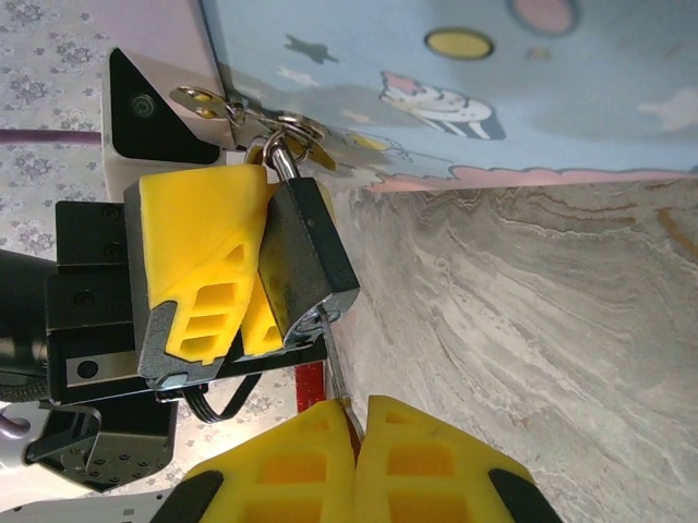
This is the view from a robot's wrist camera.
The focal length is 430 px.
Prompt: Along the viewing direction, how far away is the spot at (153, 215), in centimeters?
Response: 10.3

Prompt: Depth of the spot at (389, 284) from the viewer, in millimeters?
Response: 295

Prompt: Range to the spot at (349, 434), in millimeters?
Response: 75

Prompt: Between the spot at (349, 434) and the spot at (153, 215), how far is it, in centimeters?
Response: 6.9

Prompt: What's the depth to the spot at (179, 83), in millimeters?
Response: 95

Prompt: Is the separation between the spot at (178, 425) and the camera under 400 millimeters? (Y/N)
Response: N

